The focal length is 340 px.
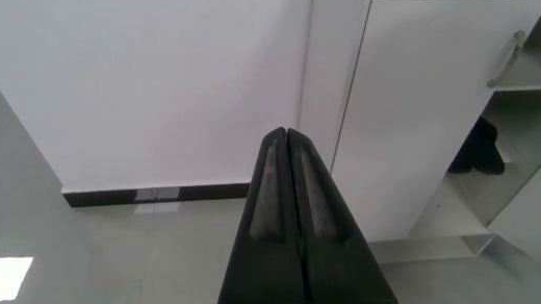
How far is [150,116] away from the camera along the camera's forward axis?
0.836 meters

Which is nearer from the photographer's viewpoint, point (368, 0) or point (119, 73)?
point (368, 0)

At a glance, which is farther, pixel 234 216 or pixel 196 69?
pixel 234 216

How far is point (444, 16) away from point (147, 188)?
0.886 meters

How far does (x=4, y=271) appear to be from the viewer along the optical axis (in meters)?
0.908

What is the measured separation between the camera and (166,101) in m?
0.812

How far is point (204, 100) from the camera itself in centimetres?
82.5

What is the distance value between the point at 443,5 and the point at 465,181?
2.353ft

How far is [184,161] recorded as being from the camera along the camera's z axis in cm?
96.9

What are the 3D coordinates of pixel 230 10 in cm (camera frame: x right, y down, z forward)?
(-8.0, -28.0, 67.9)

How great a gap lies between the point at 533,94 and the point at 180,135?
2.710 ft

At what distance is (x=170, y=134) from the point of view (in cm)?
89.0

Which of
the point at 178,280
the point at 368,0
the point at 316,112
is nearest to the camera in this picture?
the point at 368,0

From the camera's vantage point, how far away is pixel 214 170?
3.319 ft

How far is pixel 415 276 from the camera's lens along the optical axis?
0.967 metres

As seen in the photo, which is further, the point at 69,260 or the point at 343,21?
the point at 69,260

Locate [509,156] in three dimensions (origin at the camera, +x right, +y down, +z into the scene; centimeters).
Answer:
(55.6, 1.1, 81.3)

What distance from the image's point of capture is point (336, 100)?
0.547 meters

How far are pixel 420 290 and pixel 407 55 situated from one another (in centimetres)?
72.5

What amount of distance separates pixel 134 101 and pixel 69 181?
371mm

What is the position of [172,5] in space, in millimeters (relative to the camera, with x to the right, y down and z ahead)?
(-191, -283, 657)

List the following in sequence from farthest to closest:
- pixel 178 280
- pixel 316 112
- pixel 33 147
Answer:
pixel 33 147 → pixel 178 280 → pixel 316 112

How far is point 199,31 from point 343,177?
413mm
